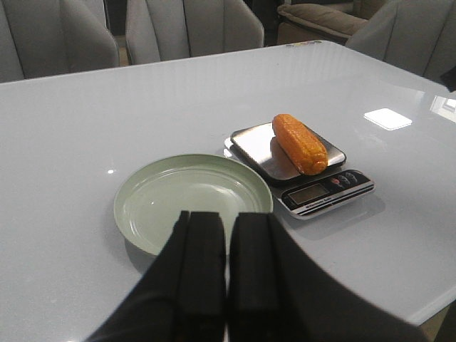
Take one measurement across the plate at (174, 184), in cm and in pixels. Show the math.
Actual span ≈ 19.6 cm
Opposite edges: (114, 208), (271, 198)
Apparent span = sqrt((271 - 114)^2 + (208 - 198)^2) = 157 px
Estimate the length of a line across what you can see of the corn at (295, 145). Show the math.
Actual span ≈ 4.6 cm
Opposite edges: (285, 153), (312, 134)
Apparent span = sqrt((312 - 285)^2 + (153 - 134)^2) = 33 px
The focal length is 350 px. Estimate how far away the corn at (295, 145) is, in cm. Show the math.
Depth = focal length * actual span / apparent span = 350 * 4.6 / 33 = 48.8 cm
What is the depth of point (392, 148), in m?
0.620
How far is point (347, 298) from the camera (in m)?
0.071
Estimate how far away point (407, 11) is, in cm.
104.6
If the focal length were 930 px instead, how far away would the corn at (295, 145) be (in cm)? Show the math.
Depth = focal length * actual span / apparent span = 930 * 4.6 / 33 = 129.6 cm
